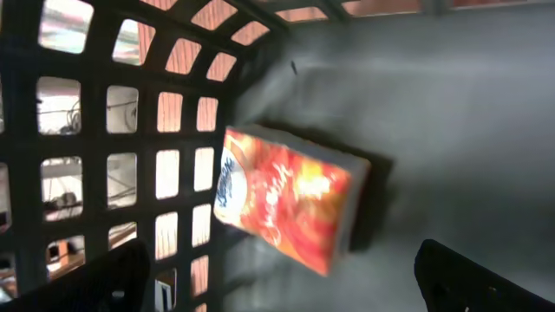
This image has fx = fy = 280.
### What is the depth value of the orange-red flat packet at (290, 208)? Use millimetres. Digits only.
129

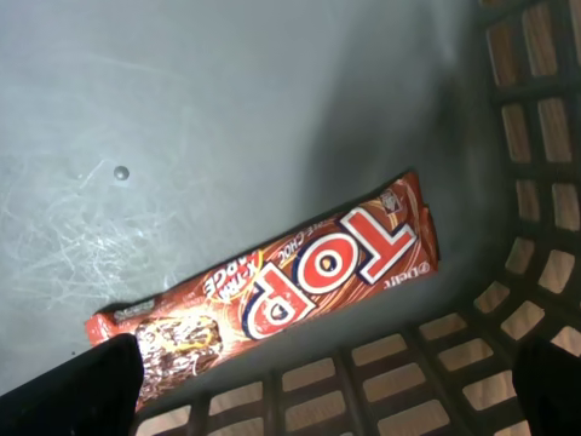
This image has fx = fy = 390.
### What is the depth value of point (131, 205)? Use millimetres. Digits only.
196

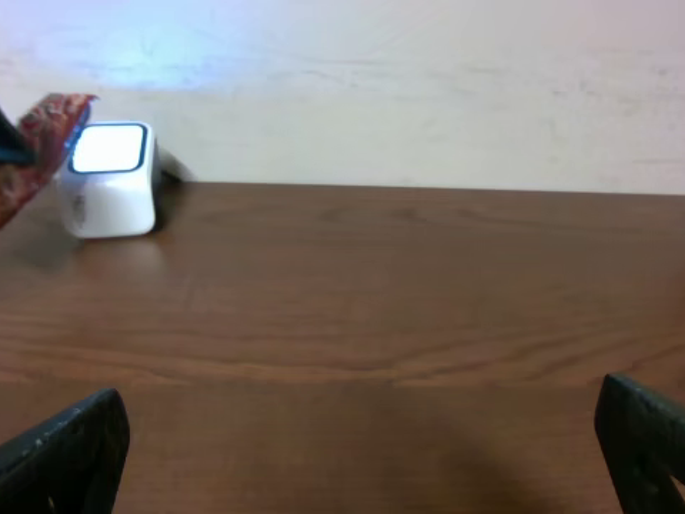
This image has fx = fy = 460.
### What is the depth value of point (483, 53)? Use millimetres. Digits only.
529

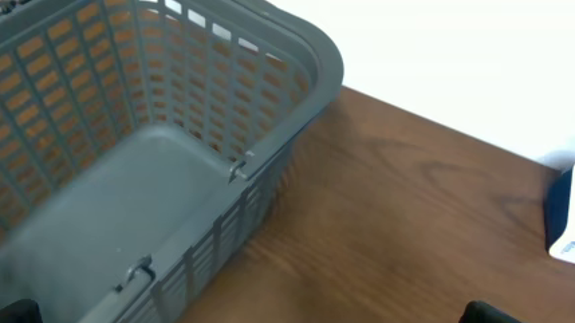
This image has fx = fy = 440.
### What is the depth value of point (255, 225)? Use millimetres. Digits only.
532

